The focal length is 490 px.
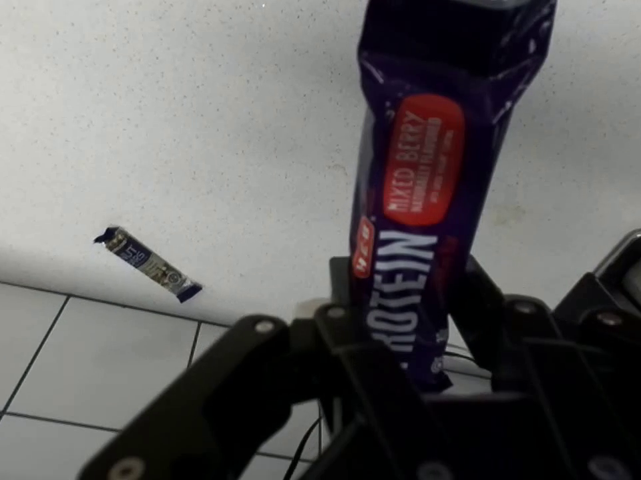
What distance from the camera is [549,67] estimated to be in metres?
0.536

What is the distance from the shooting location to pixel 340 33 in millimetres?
511

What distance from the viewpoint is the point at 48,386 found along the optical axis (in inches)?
24.80

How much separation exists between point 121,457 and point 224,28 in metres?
0.503

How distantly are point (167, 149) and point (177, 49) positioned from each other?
125mm

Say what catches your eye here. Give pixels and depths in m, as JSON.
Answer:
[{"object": "small dark bar", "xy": [149, 264], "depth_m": 0.695}]

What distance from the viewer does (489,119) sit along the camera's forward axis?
116 mm

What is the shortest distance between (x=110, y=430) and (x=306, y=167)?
412 millimetres

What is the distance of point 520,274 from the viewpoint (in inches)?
28.69

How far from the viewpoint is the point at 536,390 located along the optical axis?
0.296ft

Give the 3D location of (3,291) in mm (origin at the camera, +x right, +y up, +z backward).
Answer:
(-470, -77, -716)

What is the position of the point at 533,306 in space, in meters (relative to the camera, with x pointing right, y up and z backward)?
(0.054, -0.017, -0.126)

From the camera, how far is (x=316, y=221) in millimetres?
663

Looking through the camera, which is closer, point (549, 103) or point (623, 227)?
point (549, 103)

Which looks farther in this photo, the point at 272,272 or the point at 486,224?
the point at 272,272

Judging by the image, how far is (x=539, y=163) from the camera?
61.1cm

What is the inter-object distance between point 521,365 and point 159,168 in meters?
0.577

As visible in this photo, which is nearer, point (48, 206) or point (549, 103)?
point (549, 103)
